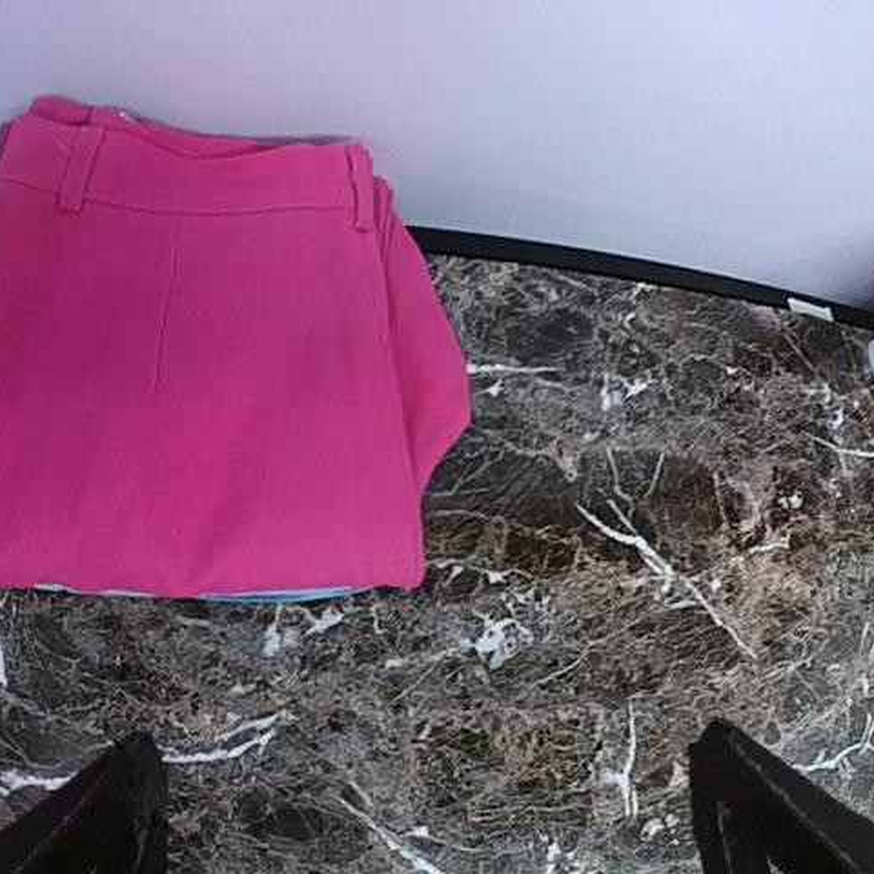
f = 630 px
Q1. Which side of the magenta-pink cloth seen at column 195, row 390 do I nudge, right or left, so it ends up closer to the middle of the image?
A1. left

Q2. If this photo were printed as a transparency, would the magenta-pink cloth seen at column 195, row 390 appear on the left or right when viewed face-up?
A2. left

